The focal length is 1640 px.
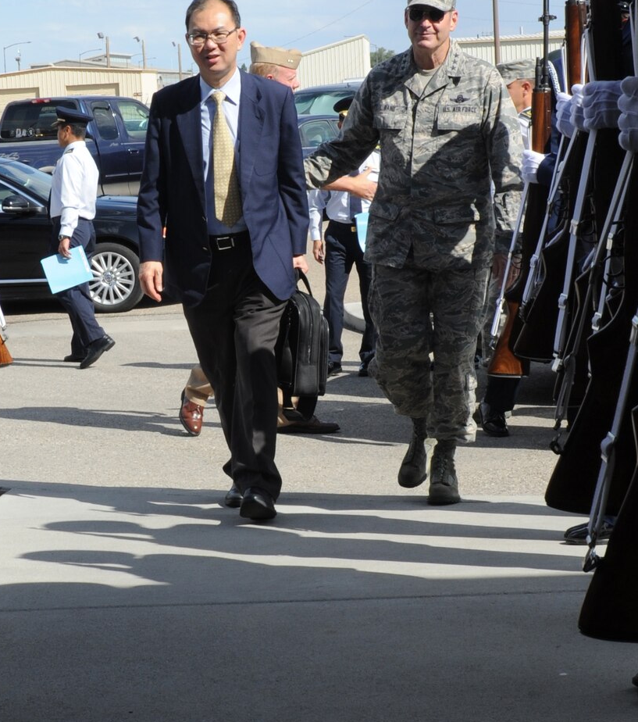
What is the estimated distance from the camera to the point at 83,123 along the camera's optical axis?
1401cm

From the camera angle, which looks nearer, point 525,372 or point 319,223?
point 525,372

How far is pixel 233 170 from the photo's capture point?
284 inches

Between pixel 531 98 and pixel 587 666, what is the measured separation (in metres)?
5.57

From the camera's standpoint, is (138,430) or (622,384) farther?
(138,430)

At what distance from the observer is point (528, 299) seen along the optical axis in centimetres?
628

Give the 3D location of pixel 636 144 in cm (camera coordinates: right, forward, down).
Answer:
(65, 339, -44)

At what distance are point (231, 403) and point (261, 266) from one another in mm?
619

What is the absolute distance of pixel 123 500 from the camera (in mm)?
7733

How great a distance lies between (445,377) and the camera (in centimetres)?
734

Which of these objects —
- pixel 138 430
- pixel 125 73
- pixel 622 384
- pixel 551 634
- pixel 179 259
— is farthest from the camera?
pixel 125 73

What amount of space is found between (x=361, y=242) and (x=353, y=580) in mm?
6256

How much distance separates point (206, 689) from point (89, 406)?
623cm

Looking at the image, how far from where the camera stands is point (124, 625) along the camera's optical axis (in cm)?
538

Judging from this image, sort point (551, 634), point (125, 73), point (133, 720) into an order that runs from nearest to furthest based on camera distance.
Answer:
point (133, 720), point (551, 634), point (125, 73)

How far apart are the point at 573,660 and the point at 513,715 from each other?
542 millimetres

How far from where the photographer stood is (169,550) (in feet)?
21.6

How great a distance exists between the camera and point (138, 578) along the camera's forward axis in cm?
609

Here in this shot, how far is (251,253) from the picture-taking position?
7159mm

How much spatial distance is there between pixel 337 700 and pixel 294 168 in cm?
325

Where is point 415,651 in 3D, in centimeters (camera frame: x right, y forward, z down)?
(28, 504, 86)

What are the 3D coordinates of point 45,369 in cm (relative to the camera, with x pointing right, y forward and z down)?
(-212, 1264, 7)

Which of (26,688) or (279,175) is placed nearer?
(26,688)
